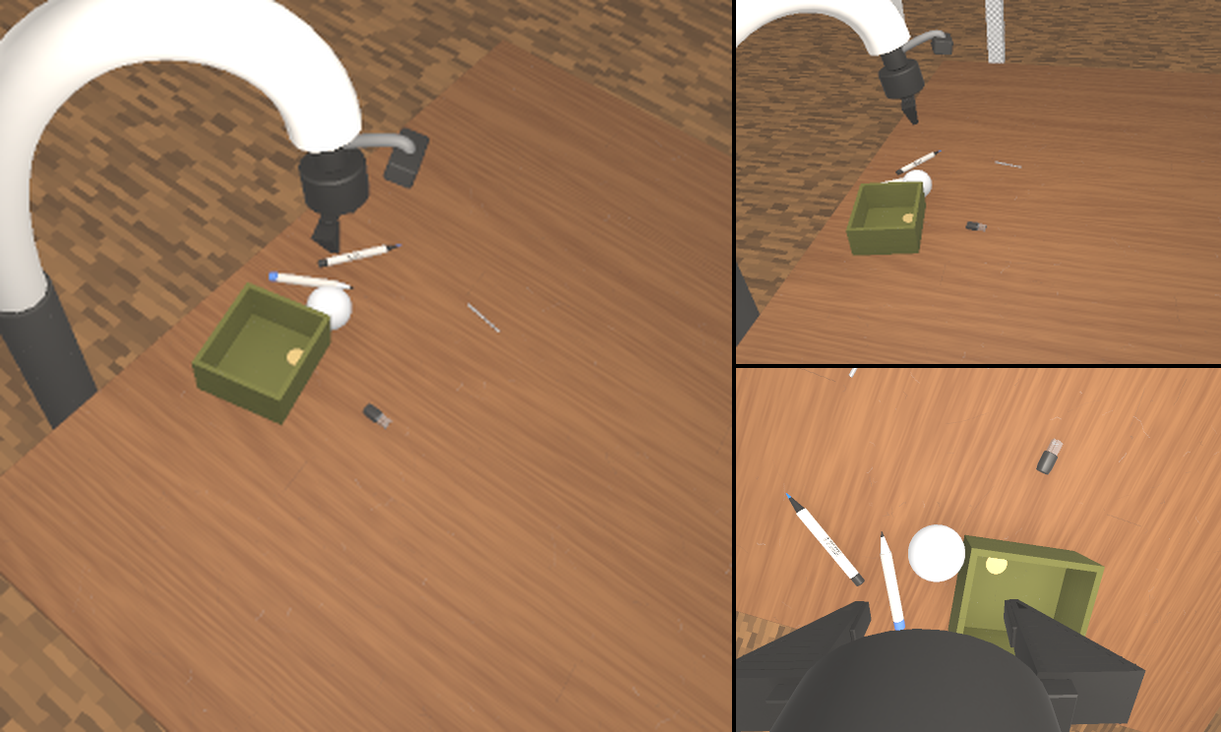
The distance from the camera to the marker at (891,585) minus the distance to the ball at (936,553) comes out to 49 mm.
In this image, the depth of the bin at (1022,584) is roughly 337 mm.
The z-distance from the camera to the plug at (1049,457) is 291 mm.
